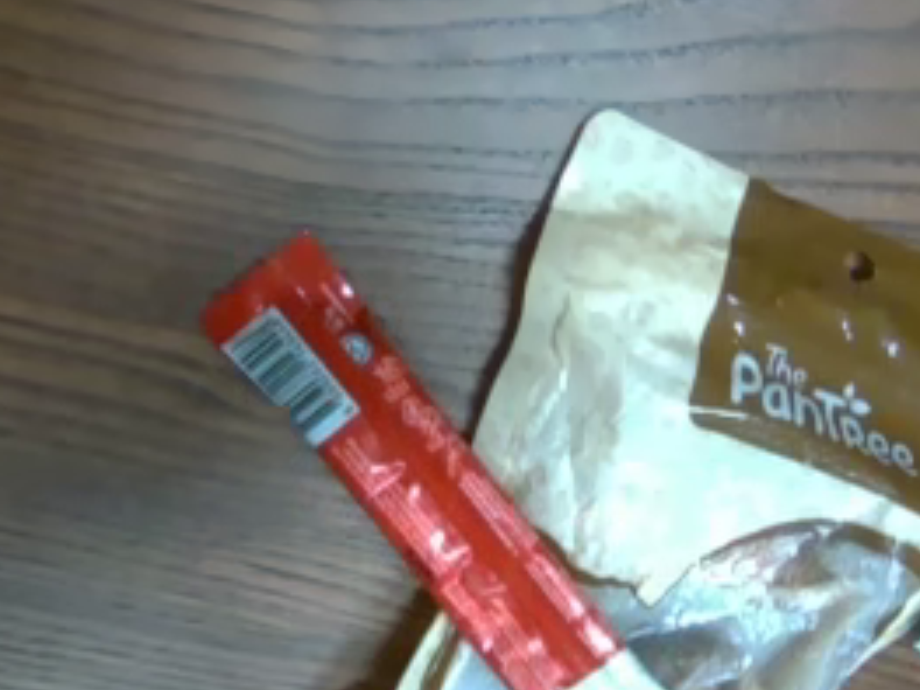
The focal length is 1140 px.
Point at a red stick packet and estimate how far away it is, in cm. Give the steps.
Position in the image: (288, 323)
Edges: (410, 562), (499, 488)
Size in pixels = √((499 - 410)² + (562 - 488)²) = 116 px
Actual size ≈ 2.7 cm
Distance from the camera = focal length · actual size / size in pixels = 1140 · 2.7 / 116 = 26.5 cm
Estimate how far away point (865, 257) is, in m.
0.278
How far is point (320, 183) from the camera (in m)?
0.263
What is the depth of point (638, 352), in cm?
25.8
